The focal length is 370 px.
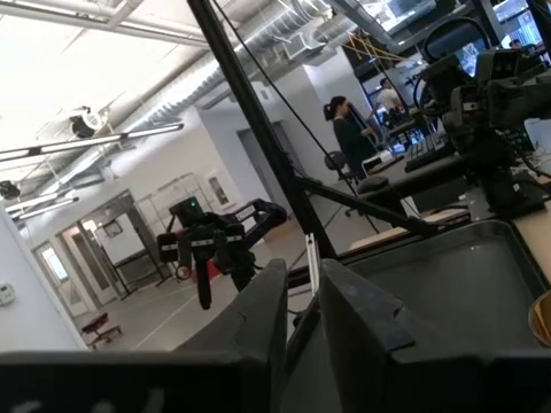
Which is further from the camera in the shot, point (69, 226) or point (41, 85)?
point (69, 226)

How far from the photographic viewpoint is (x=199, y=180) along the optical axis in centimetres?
535.4

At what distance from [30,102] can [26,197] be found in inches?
77.38

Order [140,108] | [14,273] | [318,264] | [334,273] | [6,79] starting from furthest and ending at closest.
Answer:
[140,108] > [6,79] > [14,273] > [318,264] > [334,273]

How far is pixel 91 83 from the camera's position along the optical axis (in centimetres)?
400.6

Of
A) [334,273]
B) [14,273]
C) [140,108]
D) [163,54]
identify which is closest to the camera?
[334,273]

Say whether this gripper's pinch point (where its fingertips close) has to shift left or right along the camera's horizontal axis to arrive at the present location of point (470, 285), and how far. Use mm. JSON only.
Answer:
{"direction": "right", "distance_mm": 274}

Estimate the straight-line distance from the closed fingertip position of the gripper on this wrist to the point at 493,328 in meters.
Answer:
0.42

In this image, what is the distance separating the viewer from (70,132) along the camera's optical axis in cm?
460.3

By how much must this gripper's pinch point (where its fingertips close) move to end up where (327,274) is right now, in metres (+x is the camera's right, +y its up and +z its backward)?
(0.004, 0.002, 0.016)

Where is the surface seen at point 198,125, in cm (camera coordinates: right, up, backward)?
(-111.8, 116.4, -535.4)

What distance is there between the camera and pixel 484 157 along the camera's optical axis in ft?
2.13

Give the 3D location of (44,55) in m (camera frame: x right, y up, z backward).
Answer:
(-2.061, 1.345, -3.272)

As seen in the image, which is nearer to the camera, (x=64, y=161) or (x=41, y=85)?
(x=41, y=85)

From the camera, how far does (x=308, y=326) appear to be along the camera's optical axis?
25.62 inches

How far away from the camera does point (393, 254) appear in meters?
0.75

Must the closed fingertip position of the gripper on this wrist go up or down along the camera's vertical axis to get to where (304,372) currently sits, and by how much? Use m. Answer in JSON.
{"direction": "down", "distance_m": 0.214}

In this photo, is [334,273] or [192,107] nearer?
[334,273]

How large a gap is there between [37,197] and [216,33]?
18.159 ft

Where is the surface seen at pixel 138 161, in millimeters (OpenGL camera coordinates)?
(-1971, 649, -5315)

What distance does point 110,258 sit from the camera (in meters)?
5.31

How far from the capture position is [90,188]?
208.20 inches

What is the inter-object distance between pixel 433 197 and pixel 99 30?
3343 mm

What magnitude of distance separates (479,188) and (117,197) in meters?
5.28

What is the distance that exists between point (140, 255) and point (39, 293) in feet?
7.66

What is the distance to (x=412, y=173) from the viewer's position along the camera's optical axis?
45.50 inches

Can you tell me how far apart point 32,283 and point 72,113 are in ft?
7.28
